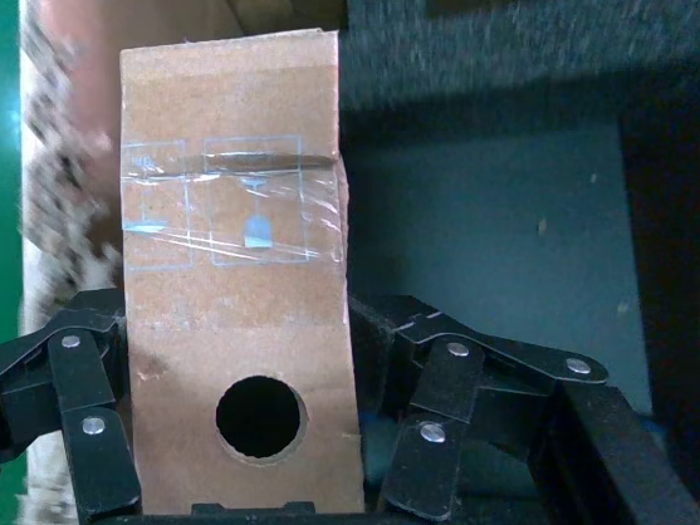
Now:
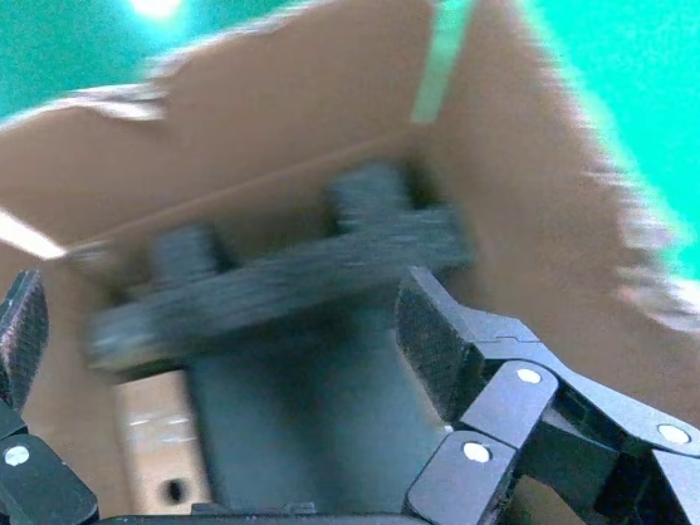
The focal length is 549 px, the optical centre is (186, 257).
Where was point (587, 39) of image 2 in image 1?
out of view
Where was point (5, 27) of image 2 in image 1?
out of view
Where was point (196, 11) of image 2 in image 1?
out of view
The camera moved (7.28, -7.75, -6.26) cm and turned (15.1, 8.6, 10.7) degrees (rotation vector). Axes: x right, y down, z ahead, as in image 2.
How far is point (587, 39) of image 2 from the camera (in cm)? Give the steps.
Match in image 1: out of view, so can't triangulate
Depth ~ 37.5 cm
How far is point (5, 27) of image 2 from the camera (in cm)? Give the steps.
Match in image 1: out of view, so can't triangulate
Depth ~ 48.0 cm
